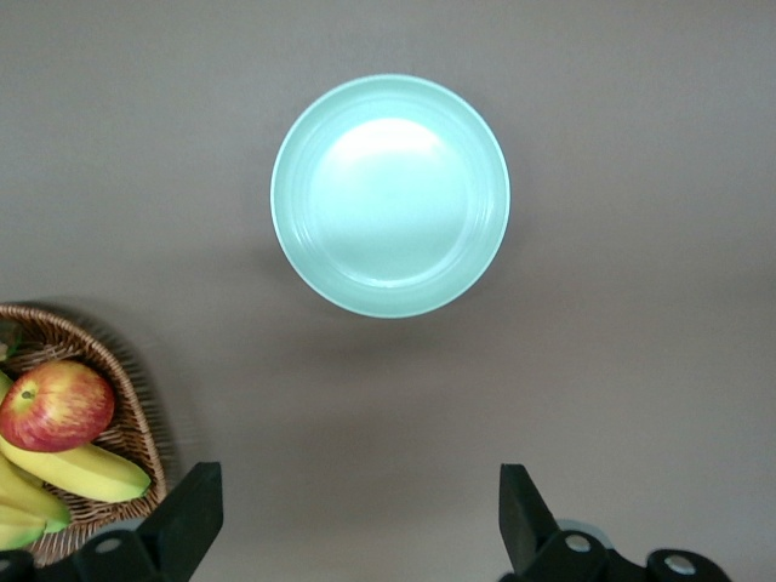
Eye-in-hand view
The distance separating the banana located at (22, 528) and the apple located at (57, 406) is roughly 0.110 metres.
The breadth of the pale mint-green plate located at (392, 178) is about 0.195 metres.
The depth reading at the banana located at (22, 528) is 0.381 metres.
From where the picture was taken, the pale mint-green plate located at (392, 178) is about 0.403 metres away.
